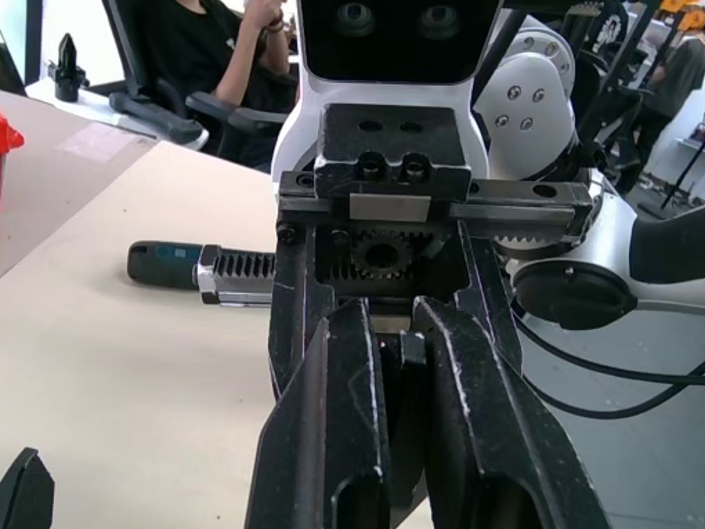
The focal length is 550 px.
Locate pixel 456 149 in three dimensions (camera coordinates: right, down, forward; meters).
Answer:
(0.024, -0.026, 0.125)

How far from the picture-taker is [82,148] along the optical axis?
630mm

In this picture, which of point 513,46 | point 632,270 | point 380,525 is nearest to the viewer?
point 380,525

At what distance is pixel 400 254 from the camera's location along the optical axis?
0.14 meters

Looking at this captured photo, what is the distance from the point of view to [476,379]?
2.66 inches

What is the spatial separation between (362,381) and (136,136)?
721 mm

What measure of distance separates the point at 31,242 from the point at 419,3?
438 mm

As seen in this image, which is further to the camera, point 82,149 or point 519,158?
point 82,149

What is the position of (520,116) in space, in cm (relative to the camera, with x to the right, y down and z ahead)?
(7.0, -6.2, 22.9)

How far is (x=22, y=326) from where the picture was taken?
0.37 metres

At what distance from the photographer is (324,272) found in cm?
13.9

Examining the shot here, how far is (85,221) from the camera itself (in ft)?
1.65

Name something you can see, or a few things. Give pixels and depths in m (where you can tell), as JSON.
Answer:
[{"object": "electric screwdriver", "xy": [165, 264], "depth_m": 0.442}, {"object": "seated person", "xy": [219, 37]}]

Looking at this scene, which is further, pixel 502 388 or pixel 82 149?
pixel 82 149

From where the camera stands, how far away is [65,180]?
55.6cm

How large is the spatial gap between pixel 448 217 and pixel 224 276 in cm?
7.0

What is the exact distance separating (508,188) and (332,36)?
0.05m

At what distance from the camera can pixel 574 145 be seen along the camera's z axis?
245 millimetres
